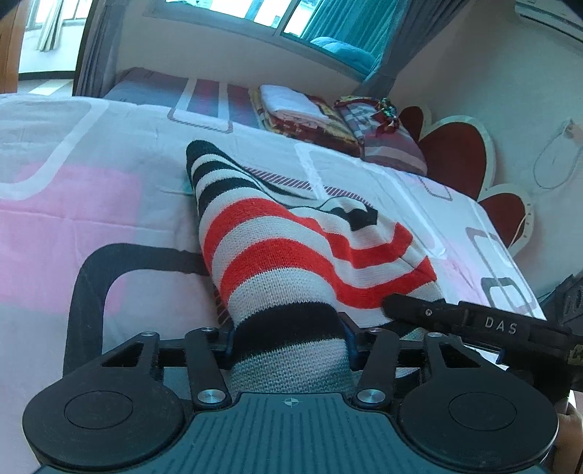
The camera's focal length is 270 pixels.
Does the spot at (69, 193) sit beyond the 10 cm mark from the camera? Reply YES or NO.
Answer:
YES.
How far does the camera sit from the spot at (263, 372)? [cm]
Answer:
10.1 cm.
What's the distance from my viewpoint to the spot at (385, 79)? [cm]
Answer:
163.1 cm.
